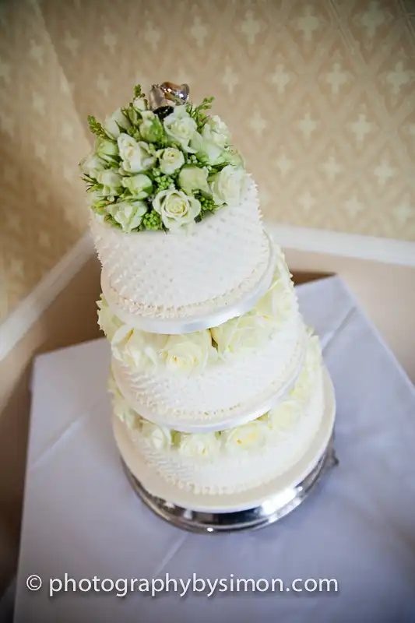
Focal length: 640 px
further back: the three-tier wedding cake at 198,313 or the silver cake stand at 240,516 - the silver cake stand
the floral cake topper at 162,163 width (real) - 16.7 centimetres
